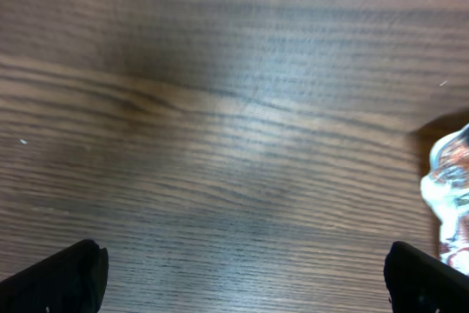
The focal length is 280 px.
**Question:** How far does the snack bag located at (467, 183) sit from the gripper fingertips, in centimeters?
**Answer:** 14.8

